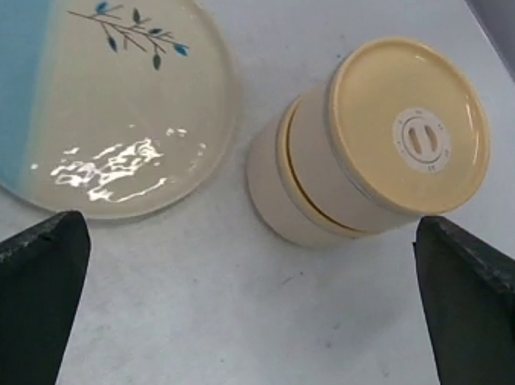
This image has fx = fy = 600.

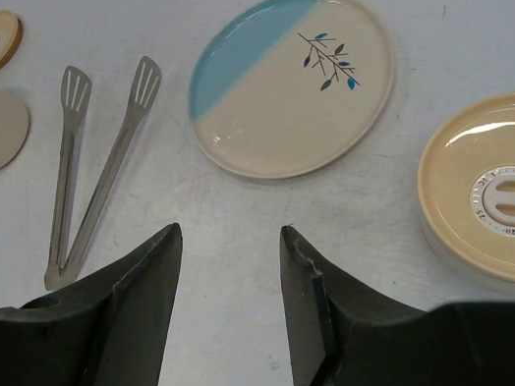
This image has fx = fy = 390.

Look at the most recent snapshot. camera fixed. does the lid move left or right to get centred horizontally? left
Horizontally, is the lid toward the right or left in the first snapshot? right
